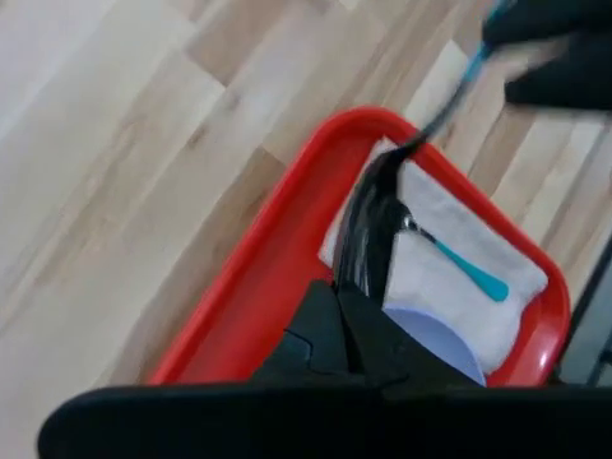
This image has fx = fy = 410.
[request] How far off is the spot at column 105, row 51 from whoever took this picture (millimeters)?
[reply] Around 276 millimeters.
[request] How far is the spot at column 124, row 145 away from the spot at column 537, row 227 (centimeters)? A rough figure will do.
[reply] I'd say 41 centimeters.
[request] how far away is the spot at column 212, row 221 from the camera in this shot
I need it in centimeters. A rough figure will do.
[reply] It's about 31 centimeters away.
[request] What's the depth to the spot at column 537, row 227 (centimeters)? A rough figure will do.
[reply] It's 44 centimeters away.
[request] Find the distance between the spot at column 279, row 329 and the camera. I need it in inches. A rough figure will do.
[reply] That's 13 inches.
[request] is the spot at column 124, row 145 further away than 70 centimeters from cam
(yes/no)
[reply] no
